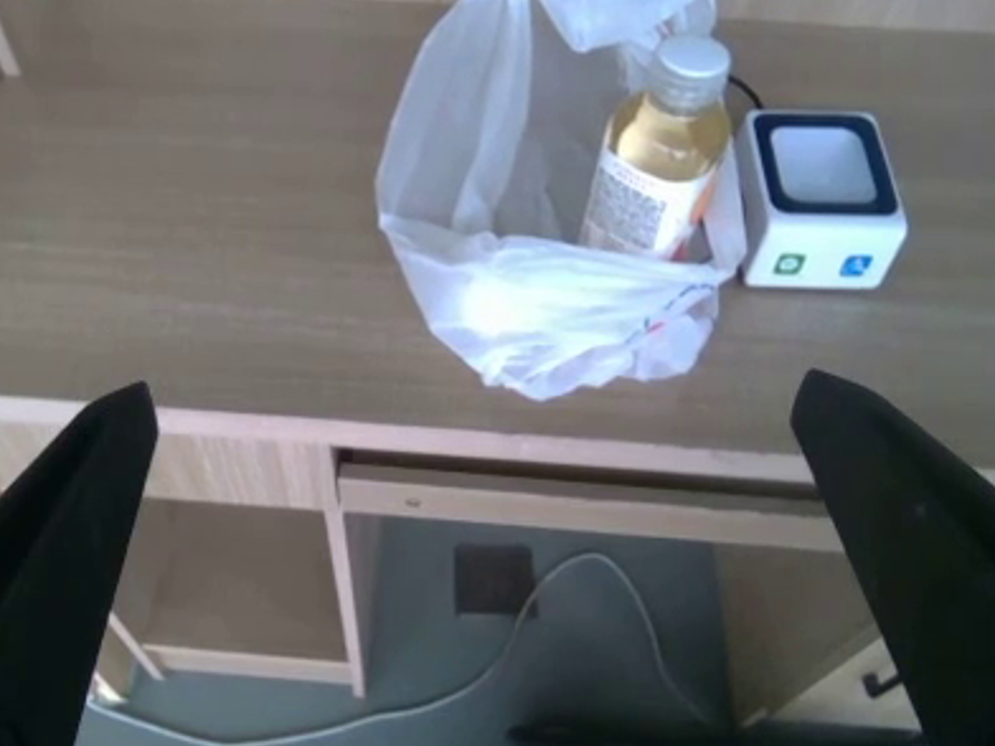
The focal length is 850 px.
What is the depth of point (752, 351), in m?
0.547
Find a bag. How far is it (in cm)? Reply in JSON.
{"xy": [564, 315], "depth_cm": 47.0}
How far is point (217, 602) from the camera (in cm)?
106.3
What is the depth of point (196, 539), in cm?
111.0
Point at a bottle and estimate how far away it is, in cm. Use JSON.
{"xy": [666, 135], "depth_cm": 44.3}
